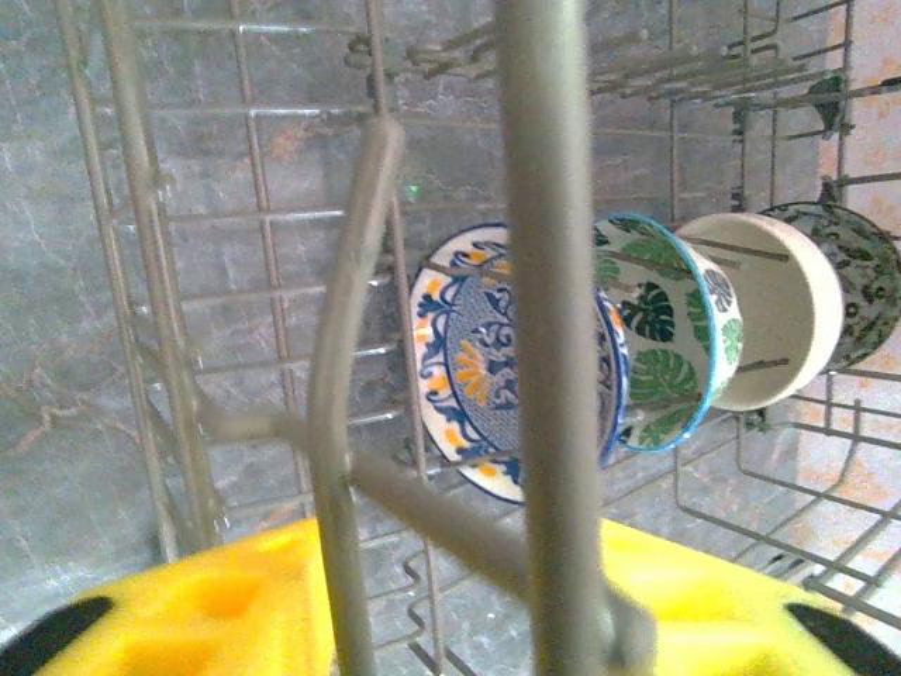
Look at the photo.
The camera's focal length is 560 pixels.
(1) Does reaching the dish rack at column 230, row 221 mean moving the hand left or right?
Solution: left
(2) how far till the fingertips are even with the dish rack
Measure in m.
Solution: 0.174
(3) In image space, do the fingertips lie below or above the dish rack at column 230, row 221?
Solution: below
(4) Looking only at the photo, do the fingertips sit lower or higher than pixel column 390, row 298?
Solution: lower
